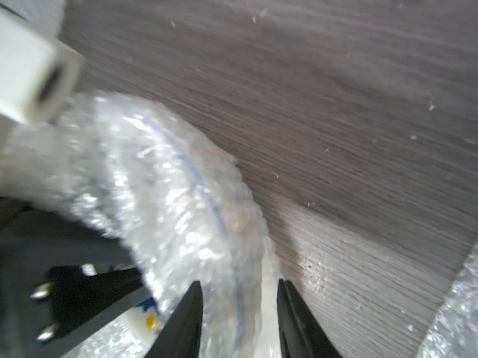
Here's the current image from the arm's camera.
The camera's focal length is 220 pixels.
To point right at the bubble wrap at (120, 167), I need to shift 5.4 centimeters left and 4.7 centimeters up.
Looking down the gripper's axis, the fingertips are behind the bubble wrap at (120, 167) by 1.8 centimeters.
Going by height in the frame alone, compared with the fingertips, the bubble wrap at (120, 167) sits higher.
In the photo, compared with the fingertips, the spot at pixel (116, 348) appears lower.
